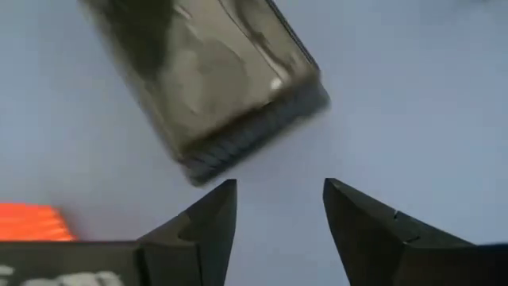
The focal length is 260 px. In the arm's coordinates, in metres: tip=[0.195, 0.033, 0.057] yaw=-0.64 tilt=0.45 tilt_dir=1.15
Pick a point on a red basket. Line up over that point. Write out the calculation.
Red basket: at (28, 222)
Going straight down, the gripper lands at: (280, 178)
Error right in the picture ≈ -0.155 m
Error up in the picture ≈ -0.027 m
Picture right, in the arm's axes = (cos(yaw), sin(yaw)) = (cos(-0.64), sin(-0.64)) = (0.802, -0.597)
Picture up, in the arm's axes = (-sin(yaw), cos(yaw)) = (0.597, 0.802)
Move = error right × picture right + error up × picture up = -0.155 × (0.802, -0.597) + (-0.027) × (0.597, 0.802) = (-0.140, 0.071) m
New position = tip + move = (0.195, 0.033) + (-0.140, 0.071) = (0.055, 0.104) m
Length of the move = √((-0.140)² + 0.071²) = 0.157 m
Lined up already (within 0.02 m)? 0.157 ≥ 0.02, so no
